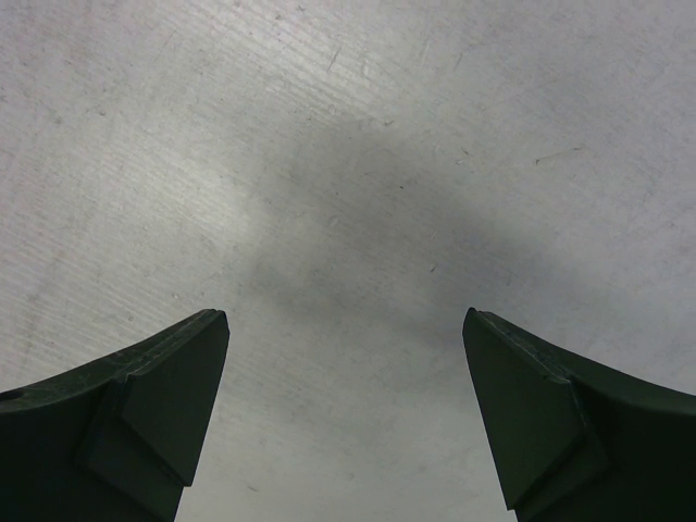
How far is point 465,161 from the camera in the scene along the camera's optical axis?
19.4 centimetres

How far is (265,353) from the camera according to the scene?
22.2 cm

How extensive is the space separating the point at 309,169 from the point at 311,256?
4.1cm

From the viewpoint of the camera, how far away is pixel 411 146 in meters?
0.192

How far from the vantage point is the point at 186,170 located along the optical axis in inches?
7.64

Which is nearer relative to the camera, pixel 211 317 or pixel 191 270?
pixel 211 317

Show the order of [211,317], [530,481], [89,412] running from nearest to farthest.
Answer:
[89,412] → [530,481] → [211,317]

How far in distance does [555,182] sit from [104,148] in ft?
0.676

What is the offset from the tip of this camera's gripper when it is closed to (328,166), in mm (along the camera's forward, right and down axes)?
(45, -5, -61)

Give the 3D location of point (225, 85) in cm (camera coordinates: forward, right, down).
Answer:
(18.4, -5.2, -7.5)

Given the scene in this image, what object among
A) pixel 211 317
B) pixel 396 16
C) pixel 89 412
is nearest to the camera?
pixel 89 412

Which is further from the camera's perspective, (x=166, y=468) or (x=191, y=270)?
(x=191, y=270)

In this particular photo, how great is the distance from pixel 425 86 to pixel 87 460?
0.577 ft

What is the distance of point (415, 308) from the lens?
21.5cm

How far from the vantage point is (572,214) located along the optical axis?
0.663ft

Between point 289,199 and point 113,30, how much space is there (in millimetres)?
101

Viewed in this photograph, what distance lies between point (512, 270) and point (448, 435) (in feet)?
0.329

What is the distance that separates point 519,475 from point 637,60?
18.1 cm

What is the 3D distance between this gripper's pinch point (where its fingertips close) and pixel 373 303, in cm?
6.7

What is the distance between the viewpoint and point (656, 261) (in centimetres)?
20.9

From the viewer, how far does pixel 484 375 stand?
125mm

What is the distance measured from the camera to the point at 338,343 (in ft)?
0.722

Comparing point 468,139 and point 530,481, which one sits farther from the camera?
point 468,139

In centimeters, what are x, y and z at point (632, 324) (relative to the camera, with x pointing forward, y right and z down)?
(21.9, 14.8, 3.4)

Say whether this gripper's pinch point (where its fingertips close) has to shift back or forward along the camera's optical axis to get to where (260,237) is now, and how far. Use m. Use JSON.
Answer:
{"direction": "forward", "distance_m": 0.054}

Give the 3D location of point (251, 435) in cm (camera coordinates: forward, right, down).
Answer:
(23.6, -5.2, 9.8)

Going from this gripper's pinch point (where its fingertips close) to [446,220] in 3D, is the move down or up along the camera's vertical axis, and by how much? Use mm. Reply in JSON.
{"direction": "up", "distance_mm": 37}
